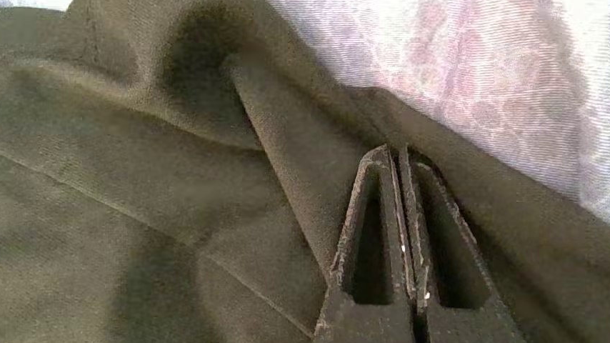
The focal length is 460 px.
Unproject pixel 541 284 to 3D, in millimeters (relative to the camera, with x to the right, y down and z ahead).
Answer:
(52, 25, 97)

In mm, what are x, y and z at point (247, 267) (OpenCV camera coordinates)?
(-14, 25, 121)

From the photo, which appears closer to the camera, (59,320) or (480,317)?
(480,317)

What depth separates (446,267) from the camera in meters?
0.090

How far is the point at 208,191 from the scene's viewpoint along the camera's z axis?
0.132 m

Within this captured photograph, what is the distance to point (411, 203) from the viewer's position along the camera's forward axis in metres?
0.097

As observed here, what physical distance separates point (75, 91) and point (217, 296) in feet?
0.275

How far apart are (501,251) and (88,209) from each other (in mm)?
112

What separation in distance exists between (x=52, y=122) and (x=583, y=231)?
6.02 inches

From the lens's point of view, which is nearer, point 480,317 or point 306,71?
point 480,317

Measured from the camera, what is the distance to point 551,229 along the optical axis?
93 millimetres

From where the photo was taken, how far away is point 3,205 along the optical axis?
0.488ft

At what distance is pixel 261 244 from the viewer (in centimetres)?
12.3

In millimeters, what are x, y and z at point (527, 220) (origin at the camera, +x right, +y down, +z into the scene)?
(49, 11, 96)

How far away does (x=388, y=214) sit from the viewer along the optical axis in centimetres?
9.5

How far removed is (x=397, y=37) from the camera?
13.2 cm

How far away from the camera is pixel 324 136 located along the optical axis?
0.124 meters

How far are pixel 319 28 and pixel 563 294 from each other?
0.101 metres

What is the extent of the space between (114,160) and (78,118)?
0.022 meters

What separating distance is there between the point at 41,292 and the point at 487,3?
144 millimetres
